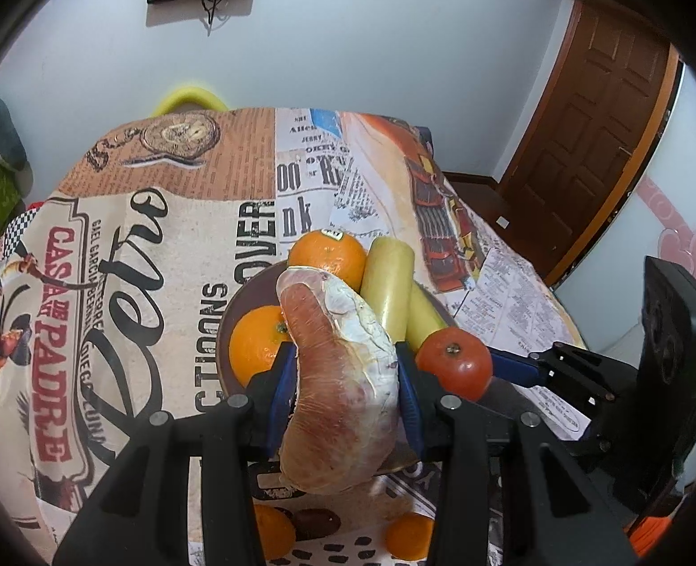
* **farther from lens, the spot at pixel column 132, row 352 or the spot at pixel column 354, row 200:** spot at pixel column 354, row 200
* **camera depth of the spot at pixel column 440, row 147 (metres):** 1.514
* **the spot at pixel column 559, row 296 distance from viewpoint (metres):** 1.056
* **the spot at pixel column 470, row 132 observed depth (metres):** 1.472
